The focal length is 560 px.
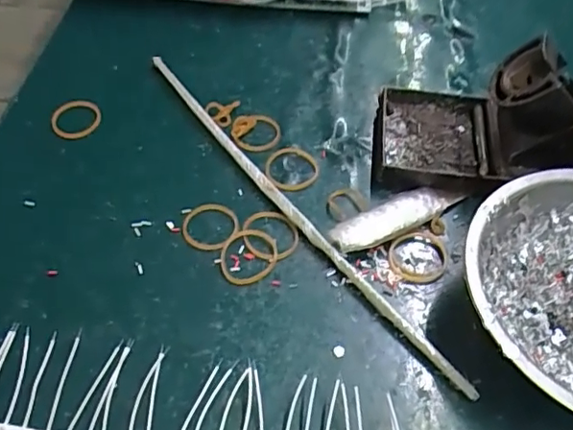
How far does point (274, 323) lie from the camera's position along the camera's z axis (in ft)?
0.869

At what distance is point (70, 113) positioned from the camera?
13.53 inches

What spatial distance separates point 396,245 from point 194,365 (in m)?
0.116

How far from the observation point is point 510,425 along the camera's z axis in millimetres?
239

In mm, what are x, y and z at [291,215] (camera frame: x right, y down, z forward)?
(3, 0, 294)

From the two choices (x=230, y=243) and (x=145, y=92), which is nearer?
(x=230, y=243)

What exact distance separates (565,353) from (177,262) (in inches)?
7.33

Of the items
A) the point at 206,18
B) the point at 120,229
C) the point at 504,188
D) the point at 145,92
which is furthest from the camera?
the point at 206,18

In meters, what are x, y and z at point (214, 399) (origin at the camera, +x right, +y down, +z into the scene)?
(-0.031, 0.079, 0.240)

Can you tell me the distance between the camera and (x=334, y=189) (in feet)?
1.016

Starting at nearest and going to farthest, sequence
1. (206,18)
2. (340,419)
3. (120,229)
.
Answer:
1. (340,419)
2. (120,229)
3. (206,18)

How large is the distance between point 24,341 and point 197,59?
0.701ft

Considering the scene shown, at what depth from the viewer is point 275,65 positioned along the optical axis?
0.357 meters

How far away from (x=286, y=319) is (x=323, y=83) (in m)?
0.162

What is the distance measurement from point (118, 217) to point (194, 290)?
0.205ft

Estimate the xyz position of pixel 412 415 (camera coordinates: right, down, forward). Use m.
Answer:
(0.054, 0.086, 0.242)

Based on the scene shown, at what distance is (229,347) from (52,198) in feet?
0.448

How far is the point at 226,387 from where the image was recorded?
0.243 m

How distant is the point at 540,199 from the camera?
0.274m

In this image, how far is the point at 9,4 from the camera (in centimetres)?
169.0

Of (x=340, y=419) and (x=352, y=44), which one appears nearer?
(x=340, y=419)

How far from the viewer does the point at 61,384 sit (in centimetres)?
24.4
